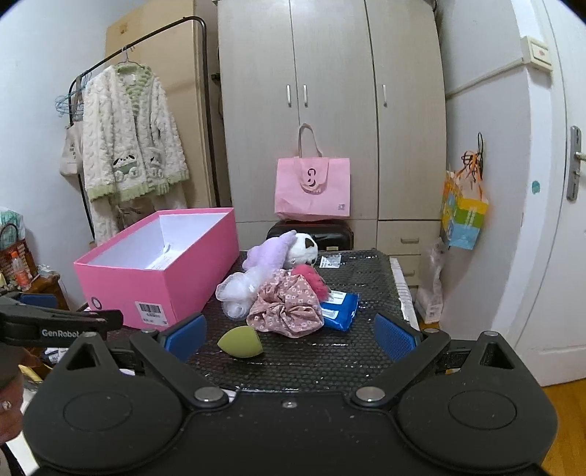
Measured point to point, pixel <372, 173> and the desk at <293, 361> are 105.5cm apart.
Pixel <506, 280> lies at a distance from pixel <462, 212> of about 27.6cm.
Measured from the camera, the closer of pixel <233, 125> and the desk at <293, 361> is the desk at <293, 361>.
The estimated distance from pixel <249, 145> to pixel <475, 161> is 95.0cm.
Measured from the camera, the farther of pixel <491, 335> and pixel <506, 280> is pixel <506, 280>.
Seen from the camera, pixel <249, 145> lies further off than pixel <462, 212> by about 39.3cm.
